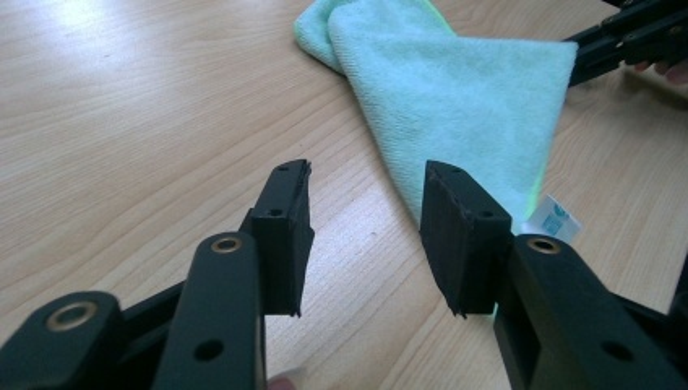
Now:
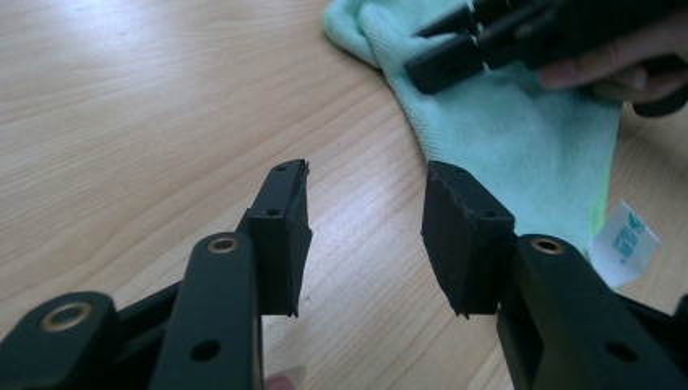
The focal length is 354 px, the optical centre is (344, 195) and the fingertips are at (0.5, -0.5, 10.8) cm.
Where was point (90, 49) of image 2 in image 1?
[77, 70]
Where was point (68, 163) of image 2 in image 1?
[61, 170]
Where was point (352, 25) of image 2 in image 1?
[321, 34]
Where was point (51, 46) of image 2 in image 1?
[42, 69]
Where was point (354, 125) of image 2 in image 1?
[316, 128]
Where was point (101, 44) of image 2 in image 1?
[87, 66]
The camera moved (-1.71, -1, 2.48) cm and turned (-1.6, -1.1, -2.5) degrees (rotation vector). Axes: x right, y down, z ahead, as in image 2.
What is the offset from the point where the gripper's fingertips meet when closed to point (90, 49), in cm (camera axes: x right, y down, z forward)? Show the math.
Same point in image 1: (77, 70)
Lens distortion: small
Without the rotation = (77, 70) rotated by (1.6, 1.1, 2.5) degrees = (91, 49)
Shift in x = 91 - 90 = 1 px, too small to triangulate
Depth ≈ 20.4 cm
Right of the camera ≈ -14.8 cm
Down from the camera ≈ -8.5 cm
Offset = (right, down, depth) - fingertips = (-14.8, -8.5, 20.4) - (0.5, -0.5, 10.8) = (-15.3, -8.0, 9.6) cm
Would the fingertips close on that exact spot? no
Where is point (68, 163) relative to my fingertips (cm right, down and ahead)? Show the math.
Same point in image 1: (61, 170)
Lens distortion: small
Without the rotation = (61, 170) rotated by (1.6, 1.1, 2.5) degrees = (73, 148)
Shift in y = 148 - 163 = -15 px
Pixels from centre = 148 - 195 = -47 px
Depth = (focal length · move down - pixels from centre · move ahead) / shift = (354 · (-1) - (-47) · 2.48) / (-15) = (-354 - (-116.56)) / (-15) = -237.44 / (-15) = 15.8 cm
Right of the camera ≈ -12.5 cm
Down from the camera ≈ -1.4 cm
Offset = (right, down, depth) - fingertips = (-12.5, -1.4, 15.8) - (0.5, -0.5, 10.8) = (-13.0, -0.9, 5.0) cm
Would the fingertips close on that exact spot? no
